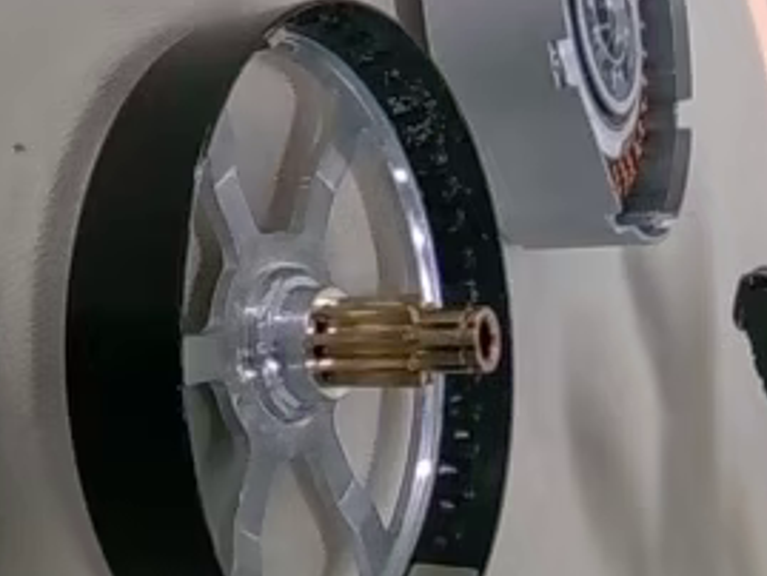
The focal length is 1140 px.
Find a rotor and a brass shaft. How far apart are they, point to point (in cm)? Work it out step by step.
Rotor: pixel (309, 357), depth ≈ 13.5 cm
Brass shaft: pixel (409, 340), depth ≈ 13.2 cm
Gap across the image ≈ 1.2 cm
Depth gap = 13.5 − 13.2 = 0.3 cm
Straight-line distance = √(gap across the image² + depth gap²) = √(1.2² + 0.3²) = 1.2 cm
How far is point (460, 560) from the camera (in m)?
0.17
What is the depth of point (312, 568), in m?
0.15
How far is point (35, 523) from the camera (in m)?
0.11
